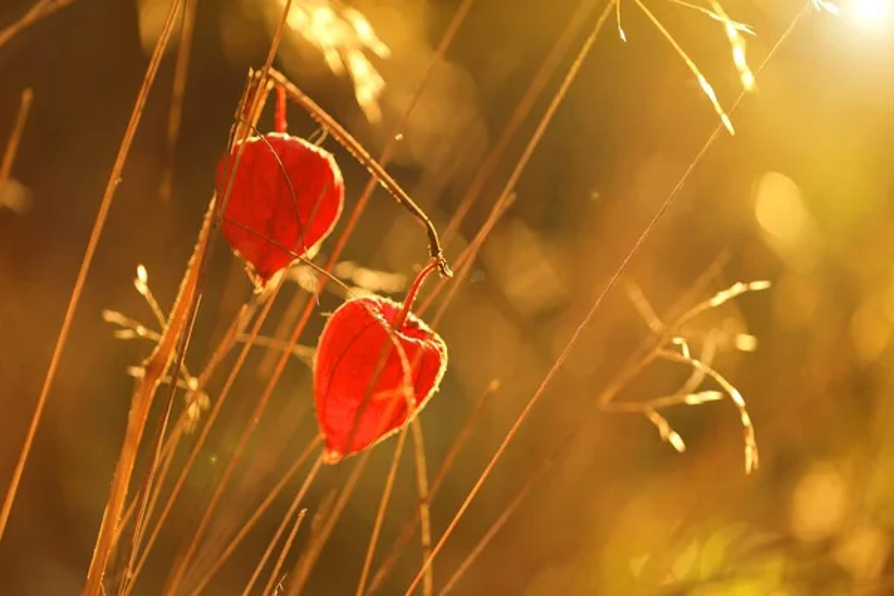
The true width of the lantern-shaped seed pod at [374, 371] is 3.5 cm.
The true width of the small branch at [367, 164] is 0.3 cm.
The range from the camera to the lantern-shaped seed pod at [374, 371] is 45.1 cm.
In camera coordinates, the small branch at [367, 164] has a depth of 42.8 cm.
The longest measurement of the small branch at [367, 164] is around 7.3 cm.
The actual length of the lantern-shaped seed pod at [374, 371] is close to 6.3 cm.
